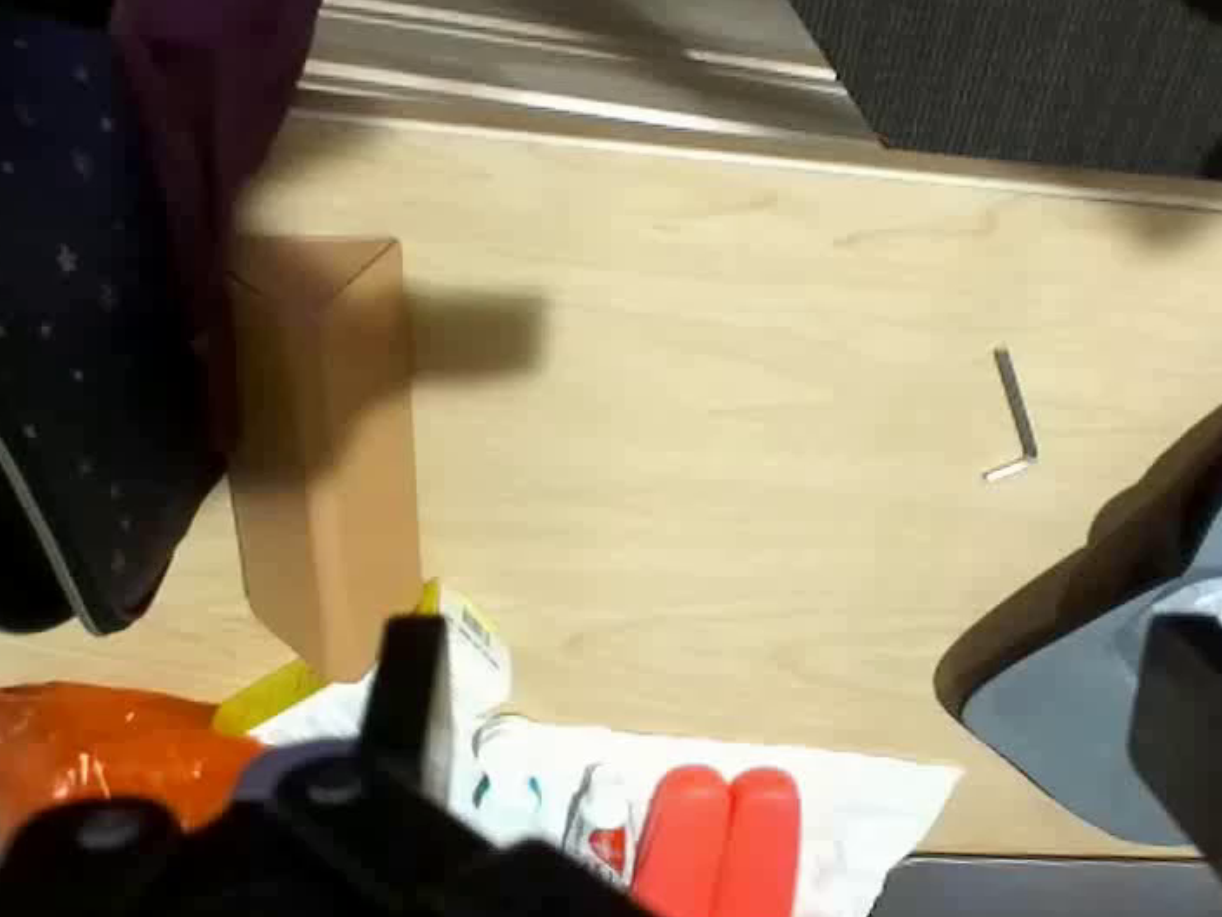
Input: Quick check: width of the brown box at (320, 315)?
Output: About 70 mm
